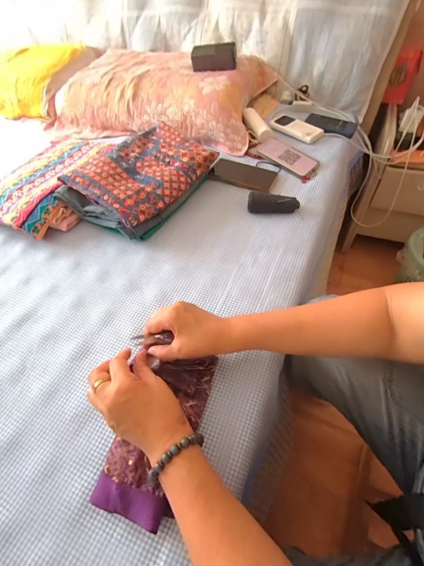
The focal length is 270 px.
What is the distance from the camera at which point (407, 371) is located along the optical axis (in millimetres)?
376

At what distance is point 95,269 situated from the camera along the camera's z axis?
0.53m

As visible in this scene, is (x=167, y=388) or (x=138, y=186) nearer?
(x=167, y=388)

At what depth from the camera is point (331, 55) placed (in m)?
0.84

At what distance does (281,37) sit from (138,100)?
1.616 ft

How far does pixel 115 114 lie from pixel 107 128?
0.224 ft

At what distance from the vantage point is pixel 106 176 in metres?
0.56

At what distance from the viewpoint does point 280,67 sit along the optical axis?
0.88 m

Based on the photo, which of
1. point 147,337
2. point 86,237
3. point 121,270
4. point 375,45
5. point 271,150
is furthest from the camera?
point 375,45

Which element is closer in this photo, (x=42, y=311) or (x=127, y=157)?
(x=42, y=311)

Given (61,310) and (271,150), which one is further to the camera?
(271,150)

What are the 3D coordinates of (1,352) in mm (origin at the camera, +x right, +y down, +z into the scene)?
(-341, 112, 436)

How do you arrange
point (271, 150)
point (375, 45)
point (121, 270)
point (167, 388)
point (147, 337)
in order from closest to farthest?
1. point (167, 388)
2. point (147, 337)
3. point (121, 270)
4. point (271, 150)
5. point (375, 45)

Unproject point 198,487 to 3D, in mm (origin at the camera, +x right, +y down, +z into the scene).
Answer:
(-13, 199, 262)

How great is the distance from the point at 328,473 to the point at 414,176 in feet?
2.97

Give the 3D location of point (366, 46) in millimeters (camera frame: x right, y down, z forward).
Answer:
(463, -705, 804)

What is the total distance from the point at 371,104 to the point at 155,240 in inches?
36.30

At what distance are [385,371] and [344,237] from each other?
782 mm

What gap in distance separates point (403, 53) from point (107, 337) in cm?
134.1

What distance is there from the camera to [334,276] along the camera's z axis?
1140mm

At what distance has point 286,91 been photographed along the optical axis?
2.849ft

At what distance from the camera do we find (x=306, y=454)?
2.442ft

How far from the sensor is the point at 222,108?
0.73 meters
